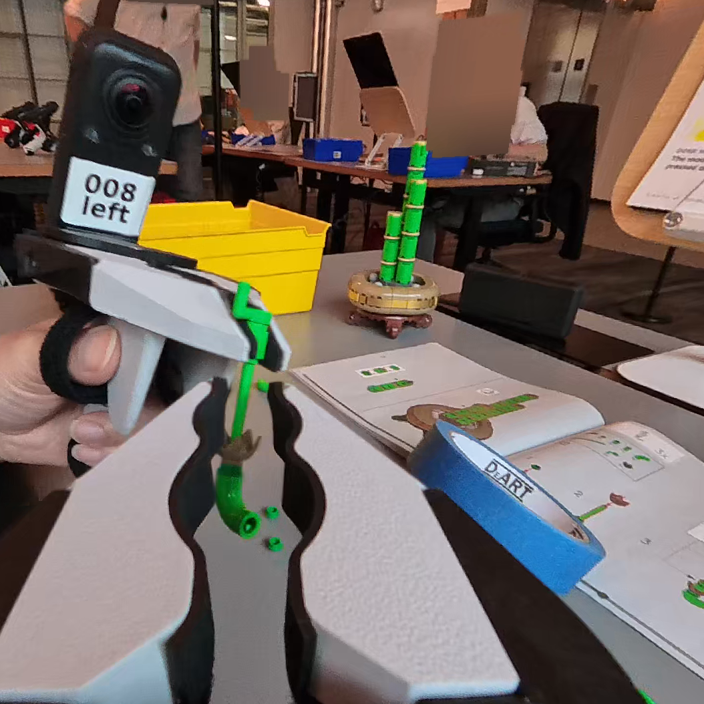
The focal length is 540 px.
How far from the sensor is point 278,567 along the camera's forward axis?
264 mm

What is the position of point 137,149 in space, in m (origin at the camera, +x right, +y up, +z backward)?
(-0.099, 0.090, -0.246)

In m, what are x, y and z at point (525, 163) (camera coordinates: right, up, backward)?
(0.716, 0.791, -2.700)

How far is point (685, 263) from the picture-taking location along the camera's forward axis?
460.3 cm

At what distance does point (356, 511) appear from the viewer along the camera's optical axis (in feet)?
0.289

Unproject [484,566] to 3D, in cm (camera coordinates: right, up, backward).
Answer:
(1.9, -3.3, -8.1)

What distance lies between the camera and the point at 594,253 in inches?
190.79

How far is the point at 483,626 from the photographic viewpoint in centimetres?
7.1

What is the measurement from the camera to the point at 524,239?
10.344ft

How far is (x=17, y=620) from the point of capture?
6.0 centimetres

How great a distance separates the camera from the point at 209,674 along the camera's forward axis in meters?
0.194

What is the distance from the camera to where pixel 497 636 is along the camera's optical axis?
0.069 meters
